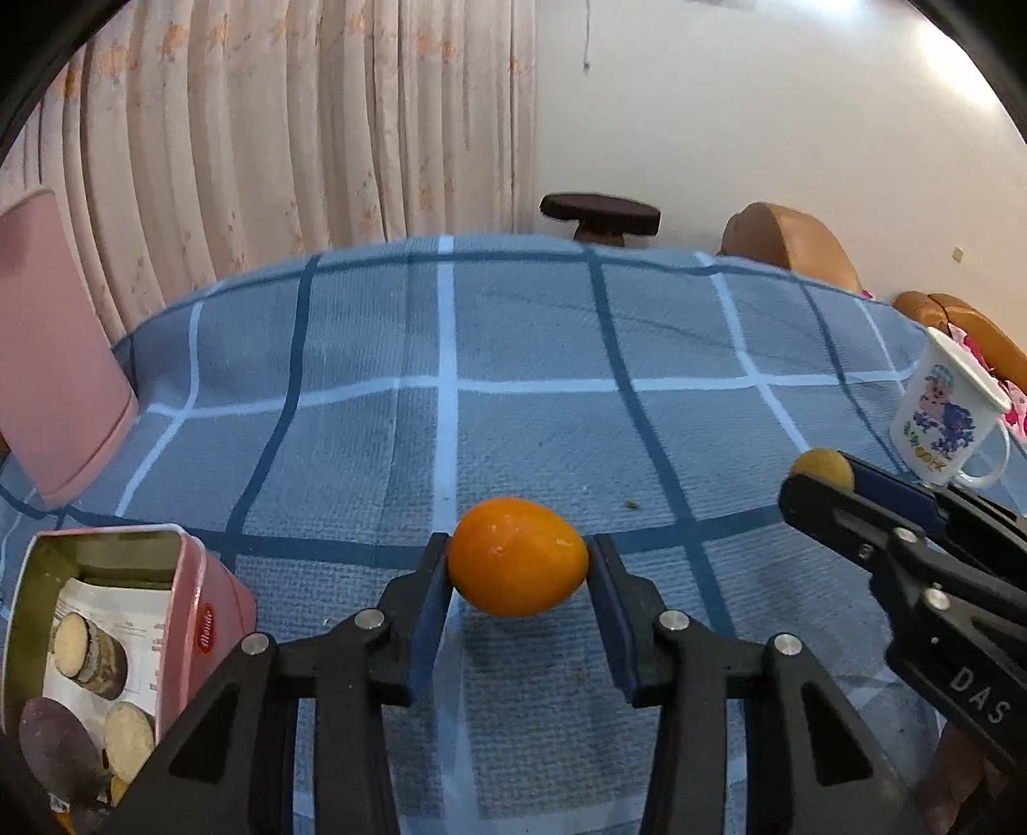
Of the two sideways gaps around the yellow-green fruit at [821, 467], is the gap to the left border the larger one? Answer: yes
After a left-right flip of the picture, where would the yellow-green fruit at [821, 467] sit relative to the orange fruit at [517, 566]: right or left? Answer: left
